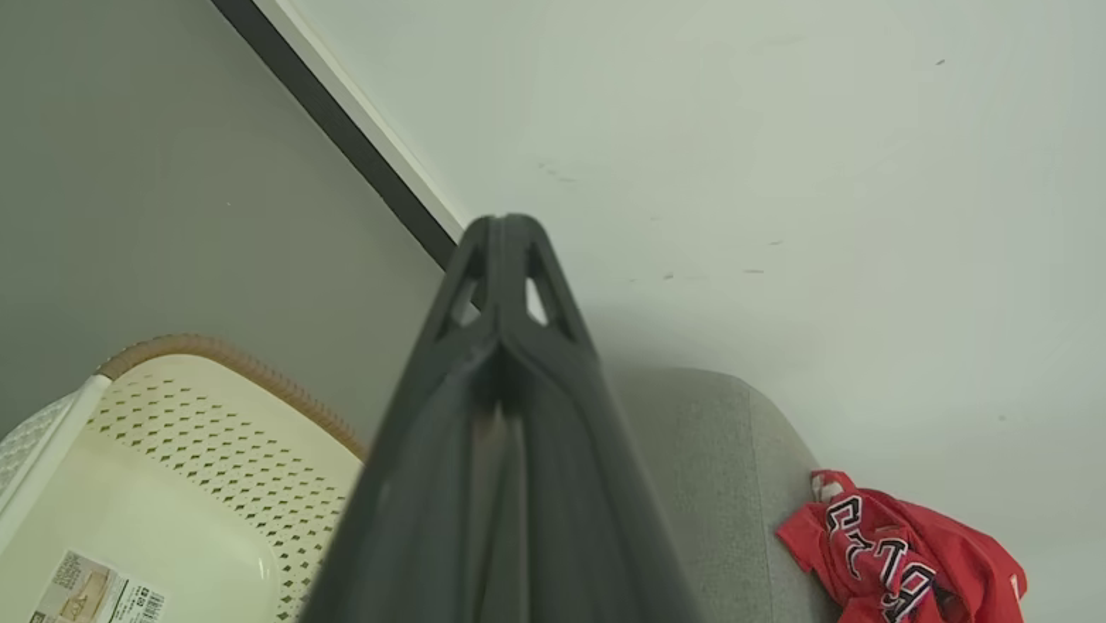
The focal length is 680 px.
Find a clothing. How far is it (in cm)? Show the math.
Location: (911, 574)
Opposite edges: (819, 581), (1026, 581)
Size in pixels = 1026 − 819 = 207 px
Actual size ≈ 17.7 cm
Depth = focal length × actual size ÷ size in pixels = 680 × 17.7 ÷ 207 = 58.1 cm
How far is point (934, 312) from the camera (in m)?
0.780
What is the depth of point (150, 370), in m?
0.402
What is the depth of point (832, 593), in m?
0.584
